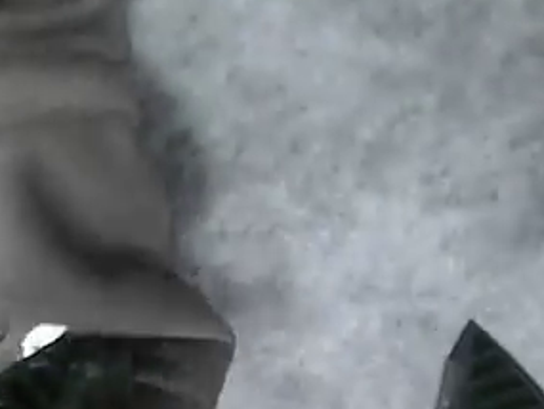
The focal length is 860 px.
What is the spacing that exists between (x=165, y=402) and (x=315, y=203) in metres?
0.04

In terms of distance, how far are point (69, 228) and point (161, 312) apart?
18 mm

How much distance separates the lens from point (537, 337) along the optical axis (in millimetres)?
151

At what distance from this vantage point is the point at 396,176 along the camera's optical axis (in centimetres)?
12.8

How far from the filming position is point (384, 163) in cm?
12.7

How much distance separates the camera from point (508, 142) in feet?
0.41

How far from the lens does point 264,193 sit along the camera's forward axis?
0.13 metres

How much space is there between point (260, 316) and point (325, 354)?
15 millimetres

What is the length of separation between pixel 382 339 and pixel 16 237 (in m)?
0.07

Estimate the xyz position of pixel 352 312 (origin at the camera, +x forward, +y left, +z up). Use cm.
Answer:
(14.4, -1.3, -1.8)

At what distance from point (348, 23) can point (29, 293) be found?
0.184 ft

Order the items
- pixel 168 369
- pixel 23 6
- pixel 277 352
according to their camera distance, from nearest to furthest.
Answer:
1. pixel 23 6
2. pixel 168 369
3. pixel 277 352

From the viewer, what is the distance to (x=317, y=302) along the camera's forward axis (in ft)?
0.47

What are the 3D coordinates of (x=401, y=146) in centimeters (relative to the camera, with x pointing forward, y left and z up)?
(12.5, -1.8, 0.8)

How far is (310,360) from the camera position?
15.1 cm

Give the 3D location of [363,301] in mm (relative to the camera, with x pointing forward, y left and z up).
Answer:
(143, -15, -16)

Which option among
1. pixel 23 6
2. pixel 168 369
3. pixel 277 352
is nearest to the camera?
pixel 23 6

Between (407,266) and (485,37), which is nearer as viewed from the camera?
(485,37)

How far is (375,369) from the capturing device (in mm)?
153

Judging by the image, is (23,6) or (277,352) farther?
(277,352)

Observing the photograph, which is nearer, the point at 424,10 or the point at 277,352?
the point at 424,10

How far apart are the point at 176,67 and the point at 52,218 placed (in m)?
0.03

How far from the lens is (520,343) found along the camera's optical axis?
0.15 meters
